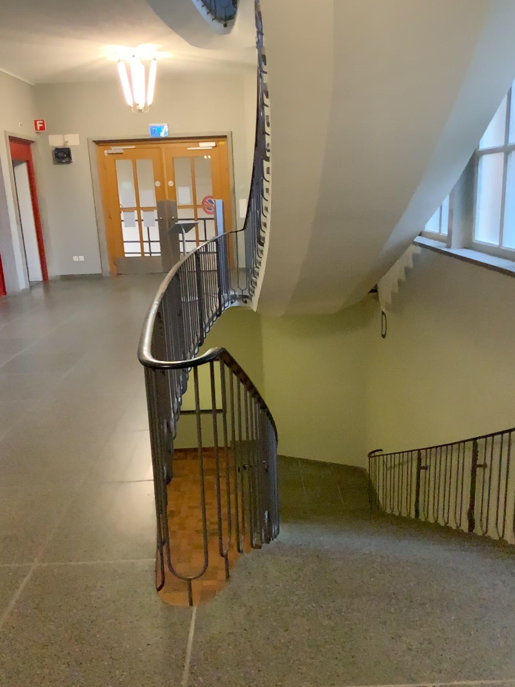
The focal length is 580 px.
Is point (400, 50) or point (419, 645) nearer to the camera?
point (419, 645)

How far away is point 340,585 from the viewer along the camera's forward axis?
2.14 metres

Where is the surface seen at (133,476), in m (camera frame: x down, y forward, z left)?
(0.70, 3.03, 0.65)

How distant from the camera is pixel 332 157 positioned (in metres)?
4.12

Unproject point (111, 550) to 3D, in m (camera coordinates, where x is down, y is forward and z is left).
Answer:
(0.86, 2.41, 0.61)

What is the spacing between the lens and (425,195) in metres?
4.85

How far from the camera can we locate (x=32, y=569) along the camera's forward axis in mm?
2312

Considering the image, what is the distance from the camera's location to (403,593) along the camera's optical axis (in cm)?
208

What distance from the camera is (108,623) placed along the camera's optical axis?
200 centimetres

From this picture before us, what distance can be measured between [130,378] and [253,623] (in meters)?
2.89

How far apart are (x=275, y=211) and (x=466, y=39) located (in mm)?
2041

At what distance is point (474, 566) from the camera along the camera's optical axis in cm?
233

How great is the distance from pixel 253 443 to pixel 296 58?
2.19 m

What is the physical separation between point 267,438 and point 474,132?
8.48 ft

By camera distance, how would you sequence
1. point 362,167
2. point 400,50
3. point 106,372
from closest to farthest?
point 400,50
point 362,167
point 106,372

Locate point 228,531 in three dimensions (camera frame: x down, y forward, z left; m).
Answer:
(0.72, 2.22, 0.11)

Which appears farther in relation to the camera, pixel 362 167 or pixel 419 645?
pixel 362 167

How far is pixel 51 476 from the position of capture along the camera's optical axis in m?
3.08

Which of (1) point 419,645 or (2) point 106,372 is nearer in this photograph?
(1) point 419,645

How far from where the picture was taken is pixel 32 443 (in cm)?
352

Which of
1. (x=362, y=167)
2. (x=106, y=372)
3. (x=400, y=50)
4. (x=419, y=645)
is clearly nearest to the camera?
(x=419, y=645)

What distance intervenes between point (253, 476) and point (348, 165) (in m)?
2.41

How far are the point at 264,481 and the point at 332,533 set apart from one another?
0.55 meters
